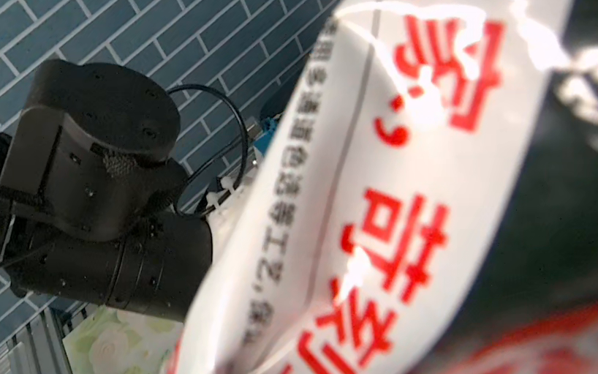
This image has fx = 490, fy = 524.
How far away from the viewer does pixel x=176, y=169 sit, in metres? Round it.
0.23 m.
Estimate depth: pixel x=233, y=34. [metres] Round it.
0.79 m.
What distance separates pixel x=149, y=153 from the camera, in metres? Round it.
0.21 m.
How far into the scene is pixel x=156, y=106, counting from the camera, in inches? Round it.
9 in.
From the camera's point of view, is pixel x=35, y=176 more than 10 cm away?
Yes.
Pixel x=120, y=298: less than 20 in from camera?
Yes.
